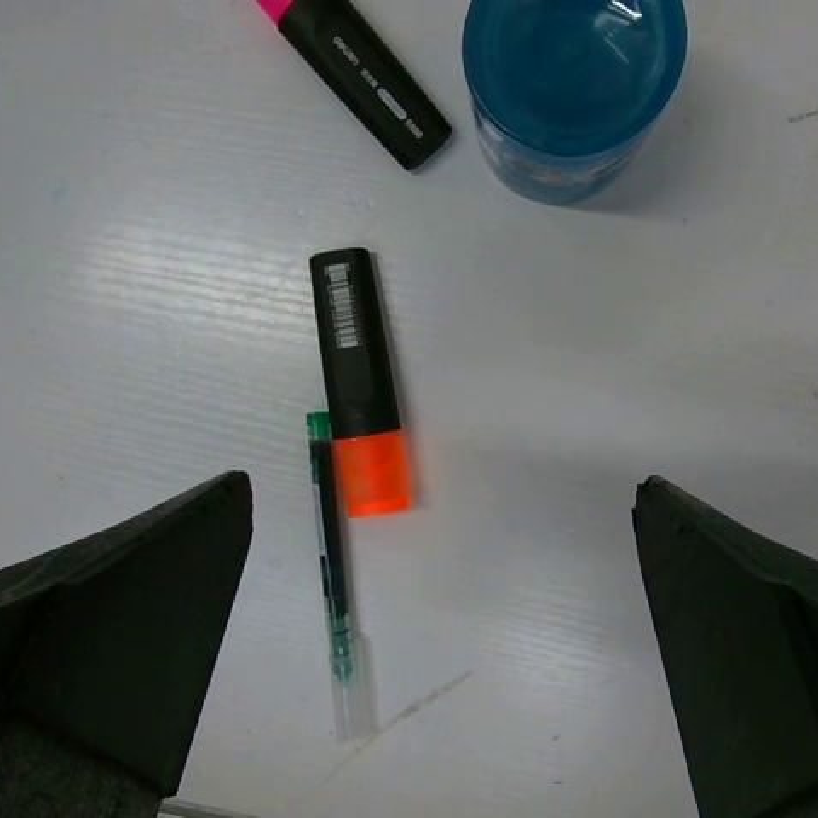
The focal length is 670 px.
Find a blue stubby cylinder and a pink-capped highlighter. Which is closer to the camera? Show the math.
Blue stubby cylinder: at (573, 75), depth ≈ 19.0 cm
Pink-capped highlighter: at (360, 75), depth ≈ 24.8 cm
Depths: 19.0 < 24.8
Closer: blue stubby cylinder
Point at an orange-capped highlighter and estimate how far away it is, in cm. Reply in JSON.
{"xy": [360, 385], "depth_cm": 25.9}
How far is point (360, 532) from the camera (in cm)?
27.9
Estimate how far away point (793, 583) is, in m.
0.085
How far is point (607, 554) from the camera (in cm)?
27.3
